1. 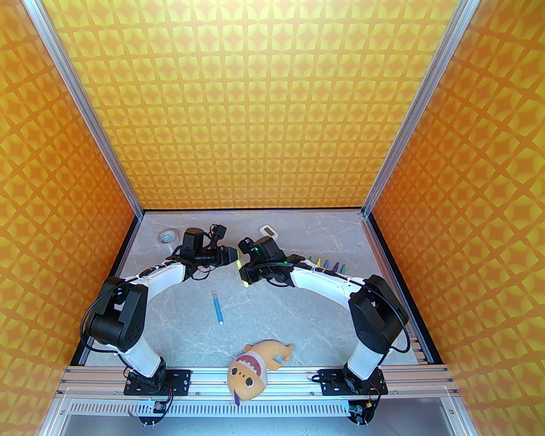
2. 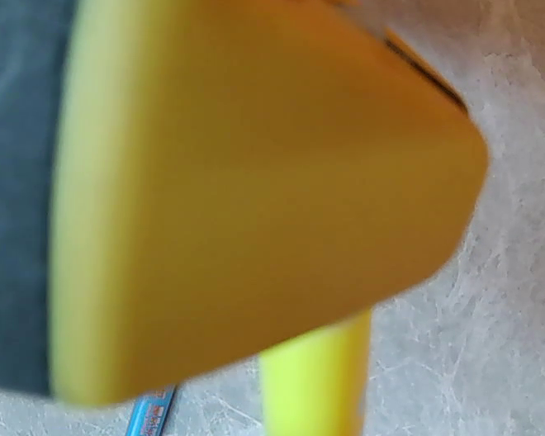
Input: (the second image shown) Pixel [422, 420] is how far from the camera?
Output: 19.0cm.
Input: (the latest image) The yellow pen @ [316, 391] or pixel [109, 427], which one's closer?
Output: The yellow pen @ [316, 391].
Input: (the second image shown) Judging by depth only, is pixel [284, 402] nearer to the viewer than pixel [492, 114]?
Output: Yes.
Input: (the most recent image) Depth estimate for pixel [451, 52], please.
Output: 21.9cm.
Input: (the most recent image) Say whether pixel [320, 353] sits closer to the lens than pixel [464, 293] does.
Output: Yes.
